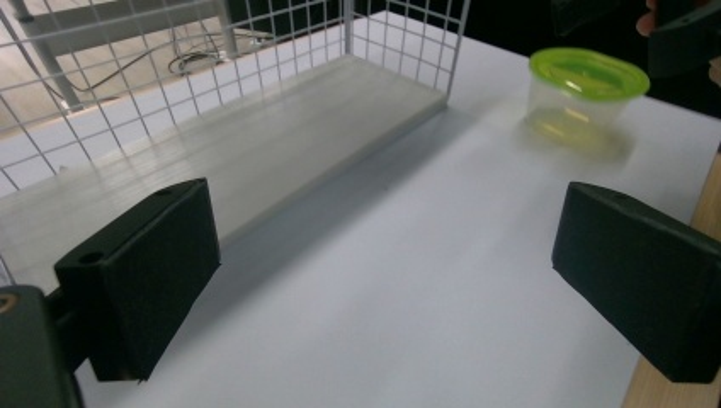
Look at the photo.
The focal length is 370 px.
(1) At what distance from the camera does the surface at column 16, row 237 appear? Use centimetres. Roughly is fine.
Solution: about 24 centimetres
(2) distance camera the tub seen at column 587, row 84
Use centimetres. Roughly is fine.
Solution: about 34 centimetres
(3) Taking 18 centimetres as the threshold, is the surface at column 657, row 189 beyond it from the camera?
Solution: yep
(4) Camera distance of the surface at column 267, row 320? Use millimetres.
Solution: about 224 millimetres
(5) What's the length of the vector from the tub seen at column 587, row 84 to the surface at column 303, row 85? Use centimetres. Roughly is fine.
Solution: about 28 centimetres
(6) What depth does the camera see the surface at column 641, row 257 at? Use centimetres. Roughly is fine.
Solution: about 6 centimetres
